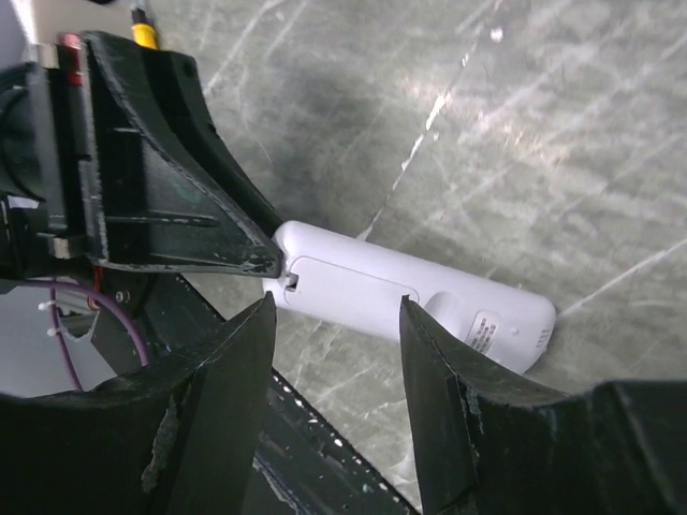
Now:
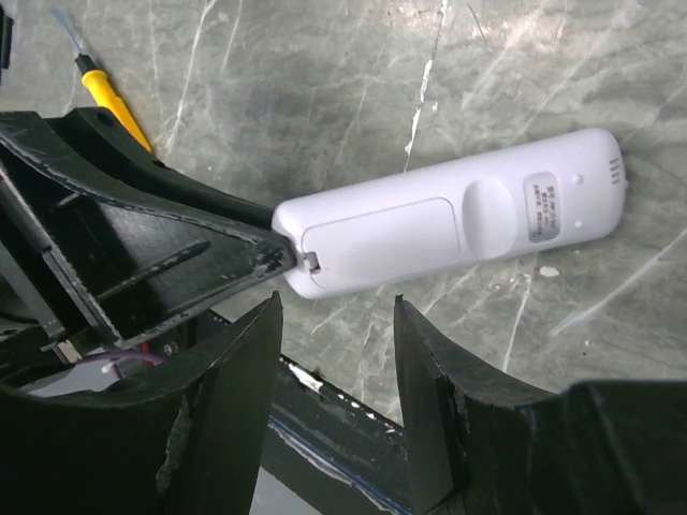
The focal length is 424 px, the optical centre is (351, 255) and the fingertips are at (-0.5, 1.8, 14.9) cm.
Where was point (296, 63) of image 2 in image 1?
[331, 71]
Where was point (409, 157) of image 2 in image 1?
[403, 173]
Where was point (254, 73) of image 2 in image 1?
[292, 69]
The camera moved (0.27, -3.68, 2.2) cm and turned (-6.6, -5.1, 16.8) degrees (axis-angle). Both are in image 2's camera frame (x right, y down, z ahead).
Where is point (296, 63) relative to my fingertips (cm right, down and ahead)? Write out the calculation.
Same point in image 1: (331, 71)
Lens distortion: small
Without the rotation = (331, 71) rotated by (6.6, 5.1, -16.8) degrees = (306, 21)
Shift in y = 21 - 63 = -42 px
Pixels from centre = 21 - 255 = -234 px
Depth = (focal length · move down - pixels from centre · move ahead) / shift = (424 · (-3.68) - (-234) · 2.2) / (-42) = (-1560.32 - (-514.8)) / (-42) = -1045.52 / (-42) = 24.9 cm
Right of the camera = (x - centre x) · depth / focal length = (296 - 351) · 24.9 / 424 = -3.2 cm
Down from the camera = (y - centre y) · depth / focal length = (63 - 255) · 24.9 / 424 = -11.3 cm
Offset = (right, down, depth) - fingertips = (-3.2, -11.3, 24.9) - (-0.5, 1.8, 14.9) = (-2.7, -13.1, 10.0) cm
Is that point where the fingertips would close? no
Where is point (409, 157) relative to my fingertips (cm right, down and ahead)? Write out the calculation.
Same point in image 1: (403, 173)
Lens distortion: small
Without the rotation = (403, 173) rotated by (6.6, 5.1, -16.8) degrees = (409, 102)
Shift in y = 102 - 157 = -55 px
Pixels from centre = 102 - 255 = -153 px
Depth = (focal length · move down - pixels from centre · move ahead) / shift = (424 · (-3.68) - (-153) · 2.2) / (-55) = (-1560.32 - (-336.6)) / (-55) = -1223.72 / (-55) = 22.2 cm
Right of the camera = (x - centre x) · depth / focal length = (409 - 351) · 22.2 / 424 = 3.0 cm
Down from the camera = (y - centre y) · depth / focal length = (157 - 255) · 22.2 / 424 = -5.1 cm
Offset = (right, down, depth) - fingertips = (3.0, -5.1, 22.2) - (-0.5, 1.8, 14.9) = (3.5, -6.9, 7.3) cm
Is that point where the fingertips would close? no
